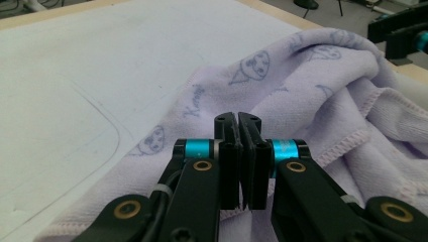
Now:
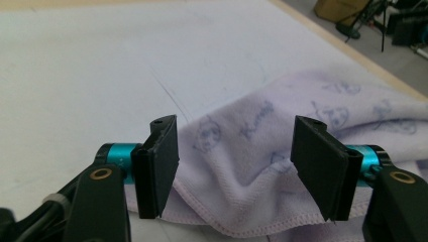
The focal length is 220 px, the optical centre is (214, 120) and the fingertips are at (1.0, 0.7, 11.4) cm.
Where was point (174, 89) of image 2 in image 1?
[100, 100]
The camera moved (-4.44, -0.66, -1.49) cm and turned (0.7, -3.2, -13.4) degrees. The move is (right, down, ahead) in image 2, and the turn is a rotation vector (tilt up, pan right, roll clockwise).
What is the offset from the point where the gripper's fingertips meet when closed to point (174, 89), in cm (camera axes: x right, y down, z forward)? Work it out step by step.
Same point in image 1: (100, 100)
Lens distortion: small
Without the rotation = (100, 100) rotated by (-0.7, 3.2, 13.4) degrees = (122, 79)
Shift in x = 122 - 174 = -52 px
Pixels from centre = 122 - 214 = -92 px
Depth = (focal length * move right - pixels from centre * move ahead) / shift = (220 * (-4.44) - (-92) * (-1.49)) / (-52) = (-976.8 - 137.08) / (-52) = -1113.88 / (-52) = 21.4 cm
Right of the camera = (x - centre x) * depth / focal length = (174 - 214) * 21.4 / 220 = -3.9 cm
Down from the camera = (y - centre y) * depth / focal length = (89 - 120) * 21.4 / 220 = -3.0 cm
From the fingertips = (right, down, depth) - fingertips = (-3.9, -3.0, 21.4) - (1.0, 0.7, 11.4) = (-4.9, -3.7, 10.0) cm
Between the fingers? no
